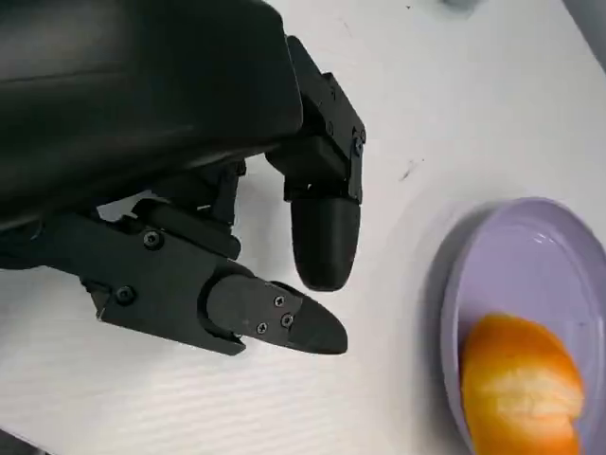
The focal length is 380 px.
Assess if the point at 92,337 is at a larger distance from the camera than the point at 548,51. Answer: no
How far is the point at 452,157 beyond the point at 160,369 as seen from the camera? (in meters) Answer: 0.095
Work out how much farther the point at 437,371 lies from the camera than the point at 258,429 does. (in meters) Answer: 0.052
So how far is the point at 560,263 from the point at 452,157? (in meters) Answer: 0.131
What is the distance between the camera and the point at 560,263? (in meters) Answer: 0.292
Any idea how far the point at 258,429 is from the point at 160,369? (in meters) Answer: 0.056
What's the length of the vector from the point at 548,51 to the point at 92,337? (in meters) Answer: 0.406
